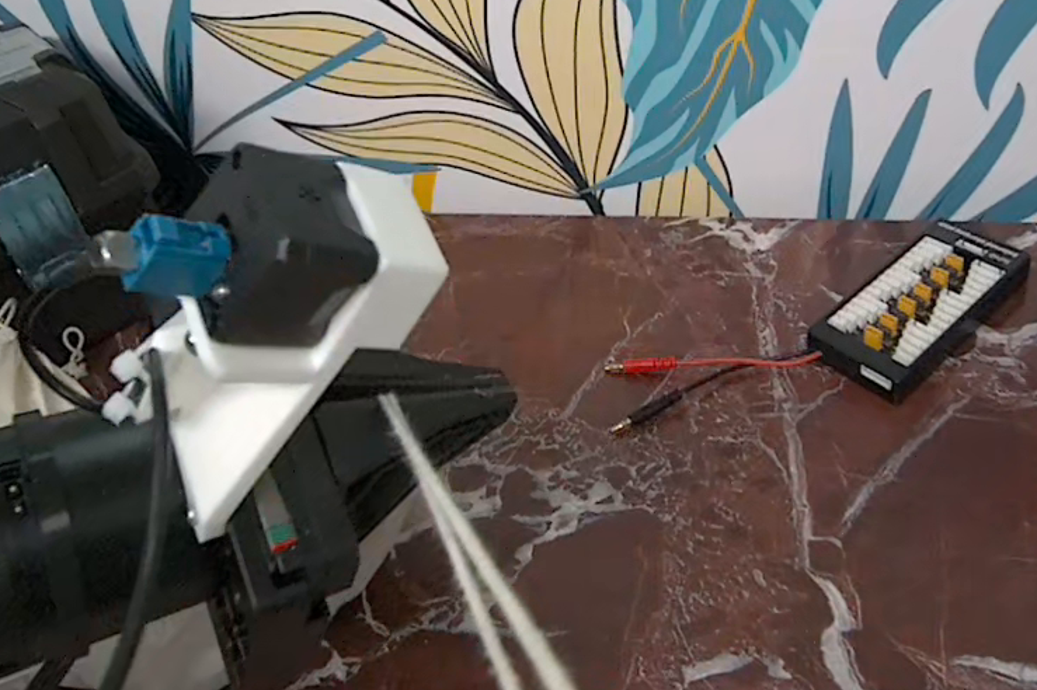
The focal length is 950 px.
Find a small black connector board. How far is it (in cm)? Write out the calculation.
Location: (911, 314)
Edges: (888, 263), (960, 350)
Span in the image = √((960 − 888)² + (350 − 263)²) = 113 px
Real span ≈ 7.2 cm
Distance = focal length × real span / span in the image = 950 × 7.2 / 113 = 60.5 cm
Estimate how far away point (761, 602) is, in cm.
46.9
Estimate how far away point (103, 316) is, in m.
0.69
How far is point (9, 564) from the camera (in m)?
0.22
